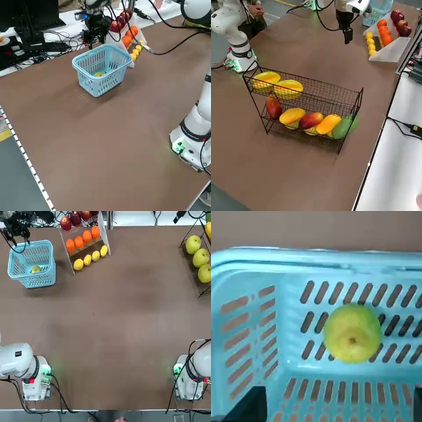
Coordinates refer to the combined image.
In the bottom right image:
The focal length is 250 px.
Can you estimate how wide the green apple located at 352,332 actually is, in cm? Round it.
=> 8 cm
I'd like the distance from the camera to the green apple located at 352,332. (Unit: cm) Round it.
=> 33 cm
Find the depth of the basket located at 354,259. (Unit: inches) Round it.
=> 8 in
